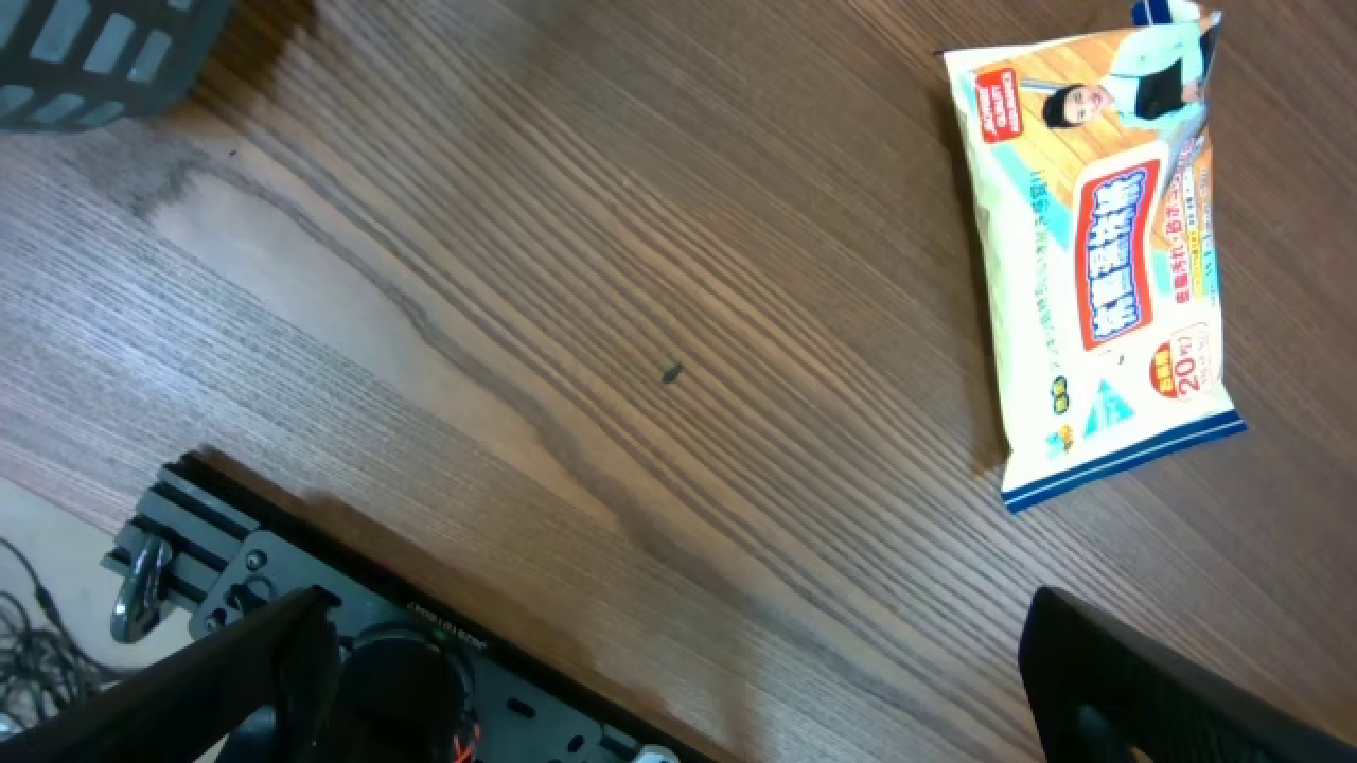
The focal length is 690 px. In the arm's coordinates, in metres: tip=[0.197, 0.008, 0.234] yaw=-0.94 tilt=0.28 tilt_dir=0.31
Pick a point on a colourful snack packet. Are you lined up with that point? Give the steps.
Colourful snack packet: at (1082, 107)
Where the gripper would land: (633, 356)
Gap right in the picture ~ 0.187 m
Gap up in the picture ~ 0.114 m
Picture right, in the arm's axes = (cos(yaw), sin(yaw)) = (cos(-0.94), sin(-0.94)) = (0.590, -0.808)
Picture up, in the arm's axes = (-sin(yaw), cos(yaw)) = (0.808, 0.590)
Move = gap right * picture right + gap up * picture up = 0.187 * (0.590, -0.808) + 0.114 * (0.808, 0.590) = (0.202, -0.084) m
New position = tip + move = (0.197, 0.008) + (0.202, -0.084) = (0.399, -0.076) m
Distance to move = sqrt(0.202**2 + (-0.084)**2) = 0.219 m
Lined up (within 0.02 m)? 0.219 >= 0.02, so no
